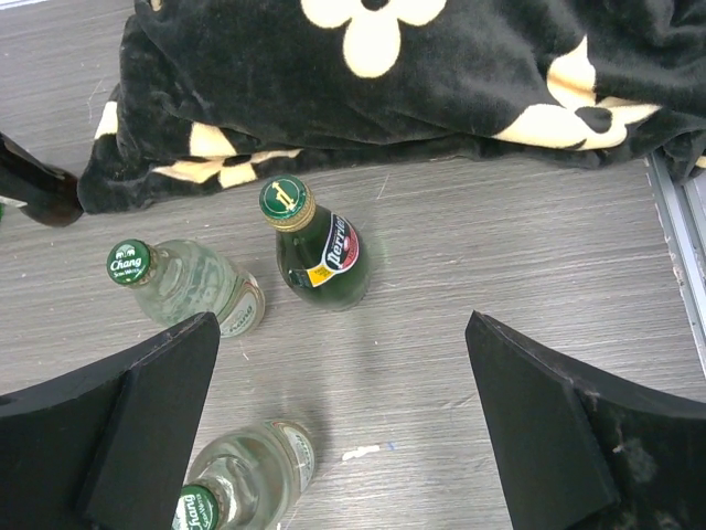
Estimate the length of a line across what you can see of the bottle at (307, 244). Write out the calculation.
True size ≈ 5.7 cm
Edge pixels: (277, 255), (355, 229)
Size in the image = sqrt((355 - 277)^2 + (255 - 229)^2) = 82 px
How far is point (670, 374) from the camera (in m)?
0.342
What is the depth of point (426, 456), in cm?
35.3
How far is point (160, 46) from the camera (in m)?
0.354
